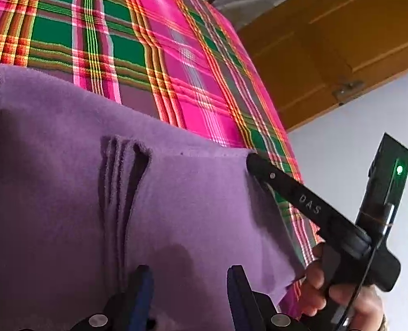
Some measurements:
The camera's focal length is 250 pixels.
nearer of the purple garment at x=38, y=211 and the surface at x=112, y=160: the purple garment at x=38, y=211
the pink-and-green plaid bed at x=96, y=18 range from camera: 21.1 cm
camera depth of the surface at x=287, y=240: 24.4 cm
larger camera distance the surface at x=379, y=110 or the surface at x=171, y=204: the surface at x=379, y=110
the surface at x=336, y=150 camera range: 131.4 cm
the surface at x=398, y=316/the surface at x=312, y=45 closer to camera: the surface at x=398, y=316
